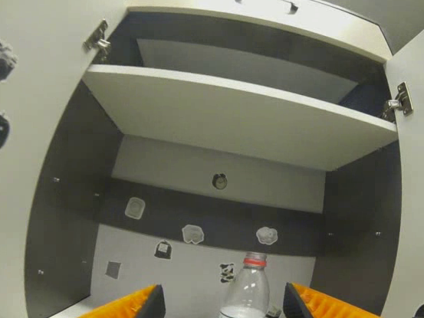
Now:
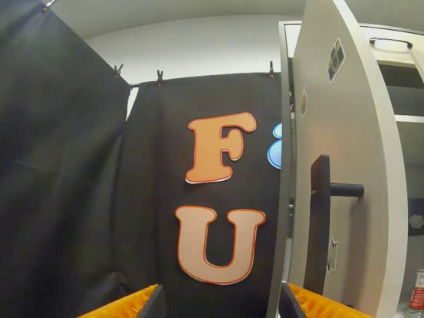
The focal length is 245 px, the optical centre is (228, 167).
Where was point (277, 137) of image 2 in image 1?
hidden
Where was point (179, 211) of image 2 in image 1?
hidden
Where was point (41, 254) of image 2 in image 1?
out of view
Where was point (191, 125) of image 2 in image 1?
hidden
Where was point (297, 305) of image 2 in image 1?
on the gripper
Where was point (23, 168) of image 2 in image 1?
out of view
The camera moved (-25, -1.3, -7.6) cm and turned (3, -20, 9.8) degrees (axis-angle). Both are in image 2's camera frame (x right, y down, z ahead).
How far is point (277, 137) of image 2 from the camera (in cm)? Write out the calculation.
In image 1: hidden, so can't triangulate
Depth by eye ≈ 85.6 cm
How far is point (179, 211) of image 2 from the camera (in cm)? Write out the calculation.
In image 1: hidden, so can't triangulate
Depth by eye ≈ 83.0 cm
